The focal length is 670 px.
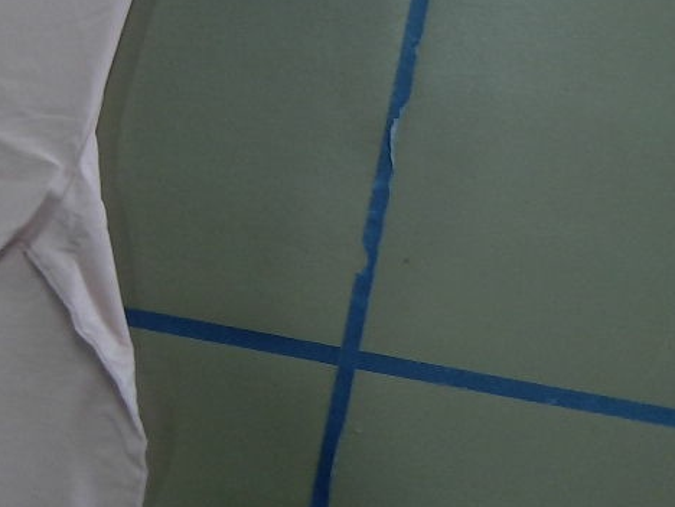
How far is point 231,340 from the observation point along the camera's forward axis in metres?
0.362

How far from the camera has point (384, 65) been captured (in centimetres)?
36.5

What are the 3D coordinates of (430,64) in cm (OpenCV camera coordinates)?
(5.2, -10.5, 36.5)

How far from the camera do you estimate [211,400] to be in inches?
14.22

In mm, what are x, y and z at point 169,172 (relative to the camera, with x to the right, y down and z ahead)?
(-92, -44, 363)

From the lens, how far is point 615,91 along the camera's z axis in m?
0.366

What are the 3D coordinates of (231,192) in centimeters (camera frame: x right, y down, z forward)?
(-5.8, -3.3, 36.3)

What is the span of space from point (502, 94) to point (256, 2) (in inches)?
5.76

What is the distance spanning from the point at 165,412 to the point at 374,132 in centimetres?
18.8

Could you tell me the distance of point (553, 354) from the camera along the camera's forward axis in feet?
1.194

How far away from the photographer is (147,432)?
0.361 m

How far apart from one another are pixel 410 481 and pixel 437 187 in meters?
0.159

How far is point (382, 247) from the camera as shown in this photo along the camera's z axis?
14.31 inches

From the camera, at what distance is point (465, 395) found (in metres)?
0.363

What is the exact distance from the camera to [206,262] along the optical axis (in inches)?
14.26

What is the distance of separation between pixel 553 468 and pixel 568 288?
0.097 metres

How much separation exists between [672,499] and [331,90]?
0.946 feet

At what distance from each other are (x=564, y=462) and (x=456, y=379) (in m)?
0.073
